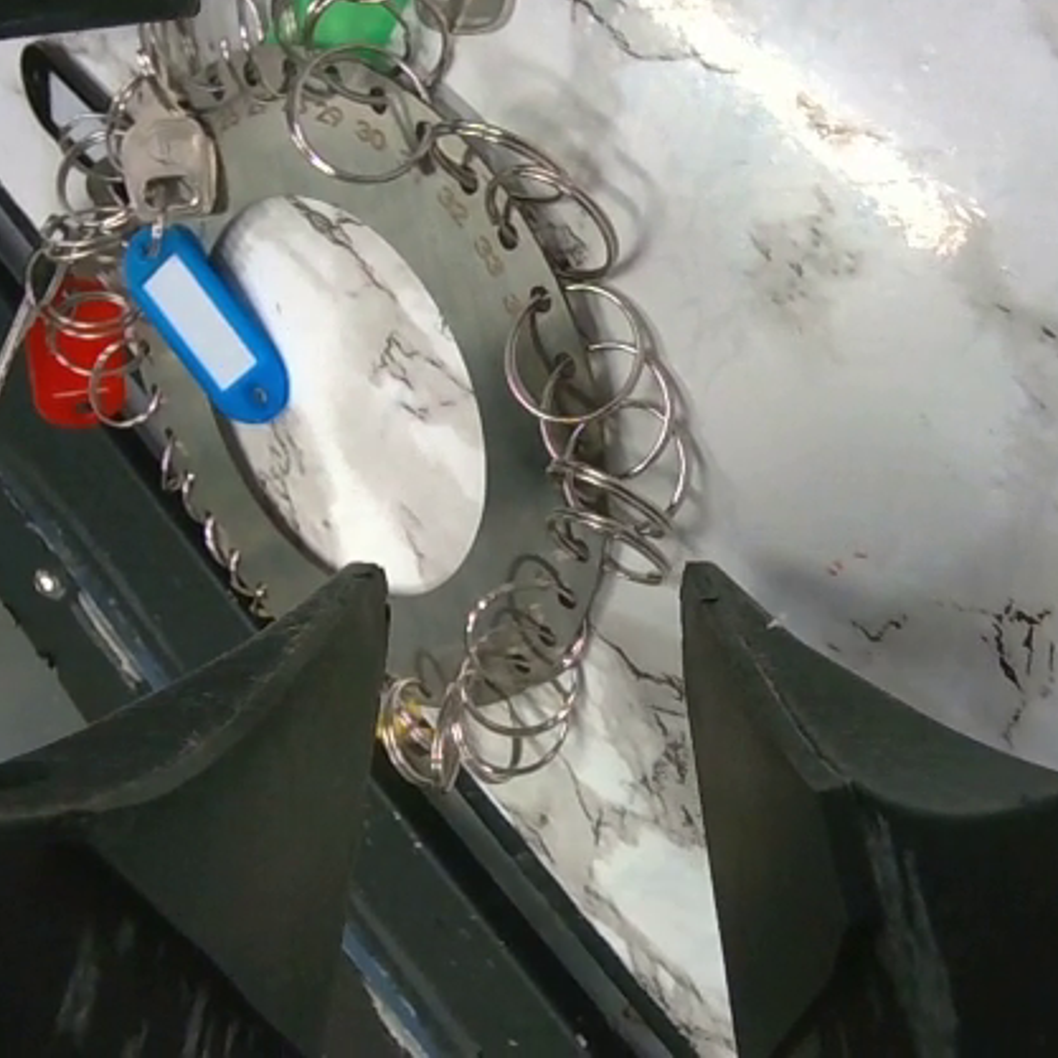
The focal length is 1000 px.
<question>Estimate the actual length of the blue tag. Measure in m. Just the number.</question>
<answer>0.050</answer>
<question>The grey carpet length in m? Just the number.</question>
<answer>Not visible</answer>
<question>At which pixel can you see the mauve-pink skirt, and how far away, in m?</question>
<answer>Not in view</answer>
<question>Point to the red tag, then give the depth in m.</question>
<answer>x=67, y=371, 0.251 metres</answer>
